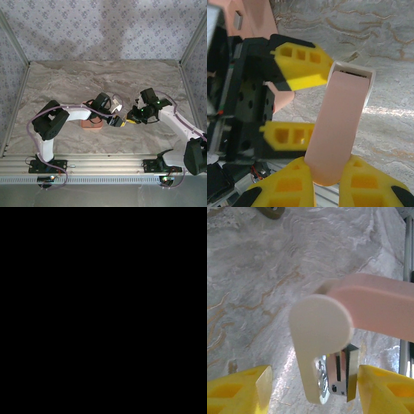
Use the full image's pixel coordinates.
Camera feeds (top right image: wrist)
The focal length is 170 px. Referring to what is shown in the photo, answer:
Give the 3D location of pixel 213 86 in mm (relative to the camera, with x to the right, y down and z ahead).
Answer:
(-57, -10, 103)

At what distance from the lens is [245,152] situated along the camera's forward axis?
11.5 cm

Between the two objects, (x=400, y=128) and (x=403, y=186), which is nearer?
(x=403, y=186)

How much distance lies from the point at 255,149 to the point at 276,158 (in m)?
0.014

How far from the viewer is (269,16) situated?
22.0 centimetres

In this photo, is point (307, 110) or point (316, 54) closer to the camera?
point (316, 54)

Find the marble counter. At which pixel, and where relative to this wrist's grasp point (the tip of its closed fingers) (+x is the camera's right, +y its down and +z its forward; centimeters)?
(409, 64), offset (7.9, -7.0, 4.9)

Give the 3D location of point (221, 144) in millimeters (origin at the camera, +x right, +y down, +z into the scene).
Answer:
(-60, 28, 119)

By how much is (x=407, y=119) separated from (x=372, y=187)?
0.120 meters

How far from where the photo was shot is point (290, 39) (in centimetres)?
14.6

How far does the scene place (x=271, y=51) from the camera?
0.138 m

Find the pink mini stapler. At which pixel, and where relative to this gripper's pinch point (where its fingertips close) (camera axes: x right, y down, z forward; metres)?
(338, 120), offset (0.006, -0.027, -0.008)

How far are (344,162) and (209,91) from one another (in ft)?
0.266

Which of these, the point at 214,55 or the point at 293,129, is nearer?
the point at 214,55

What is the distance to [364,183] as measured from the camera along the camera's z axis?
7.0 centimetres

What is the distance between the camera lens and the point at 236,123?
12.8 centimetres

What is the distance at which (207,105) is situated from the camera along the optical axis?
0.343 feet

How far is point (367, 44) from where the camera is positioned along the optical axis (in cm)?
16.0

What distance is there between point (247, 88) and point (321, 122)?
7.7 centimetres

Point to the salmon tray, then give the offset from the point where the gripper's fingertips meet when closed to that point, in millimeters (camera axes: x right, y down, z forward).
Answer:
[259,21], offset (-69, -134, 114)
